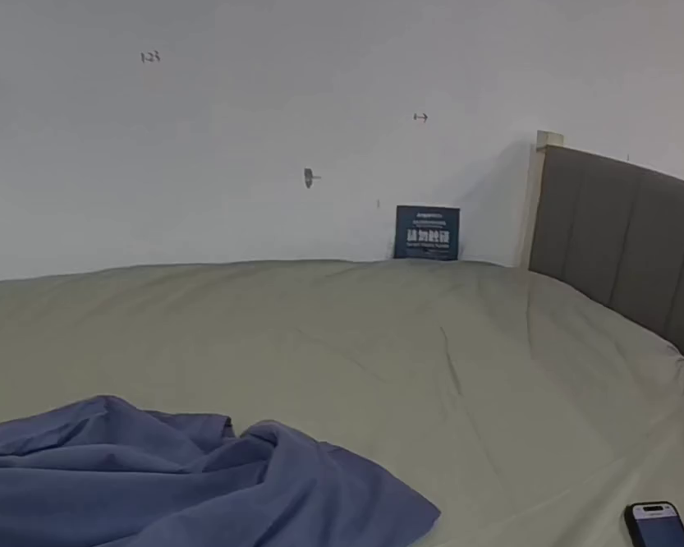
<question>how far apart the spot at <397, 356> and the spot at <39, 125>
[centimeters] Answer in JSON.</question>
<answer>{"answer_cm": 88}</answer>
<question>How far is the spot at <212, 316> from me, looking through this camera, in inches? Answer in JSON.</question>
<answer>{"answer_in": 28}</answer>
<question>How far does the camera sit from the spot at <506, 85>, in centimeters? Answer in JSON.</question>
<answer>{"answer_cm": 115}</answer>
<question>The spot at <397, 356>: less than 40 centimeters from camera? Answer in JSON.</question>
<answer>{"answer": false}</answer>
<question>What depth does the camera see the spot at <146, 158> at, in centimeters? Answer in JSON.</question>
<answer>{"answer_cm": 96}</answer>
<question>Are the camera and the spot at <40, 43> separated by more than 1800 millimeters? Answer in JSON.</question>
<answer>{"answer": false}</answer>
